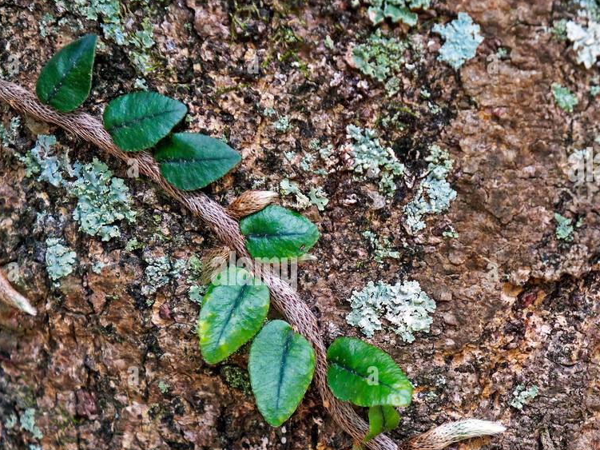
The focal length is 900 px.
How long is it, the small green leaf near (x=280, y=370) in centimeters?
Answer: 2.4
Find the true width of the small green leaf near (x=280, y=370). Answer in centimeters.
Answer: 1.5
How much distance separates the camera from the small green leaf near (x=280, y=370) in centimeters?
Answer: 21.1
